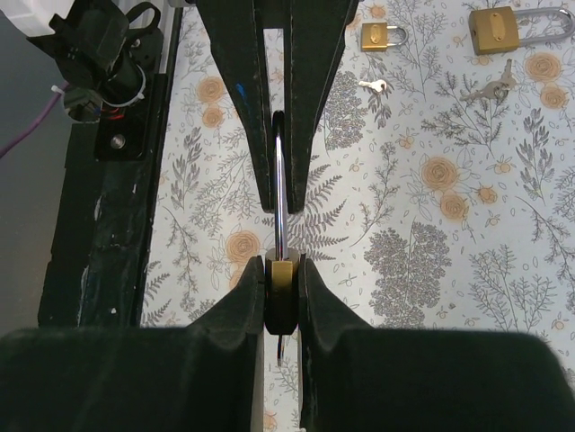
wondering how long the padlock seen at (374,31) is around 6 cm
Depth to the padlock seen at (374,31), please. around 44 cm
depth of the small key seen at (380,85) around 43 cm
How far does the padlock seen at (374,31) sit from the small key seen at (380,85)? around 7 cm
